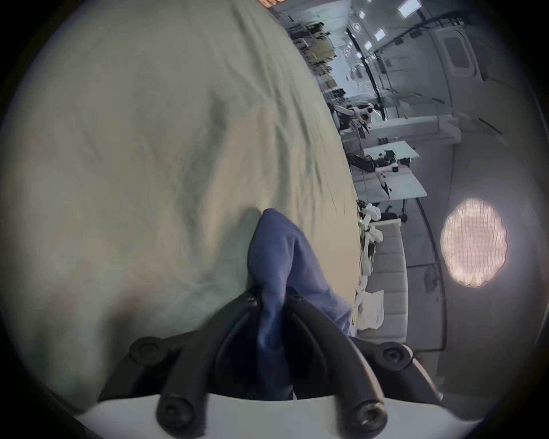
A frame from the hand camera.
Is the spot at pixel (168, 261) nearer the camera than the spot at pixel (393, 276) is? (Y/N)

Y.

Is the spot at pixel (338, 259) nearer the camera than the spot at pixel (248, 310) is? (Y/N)

N.

Is the spot at pixel (283, 108) nearer the camera than the spot at pixel (166, 218) is? (Y/N)

N.

depth from camera for the spot at pixel (175, 187)

~0.067m.

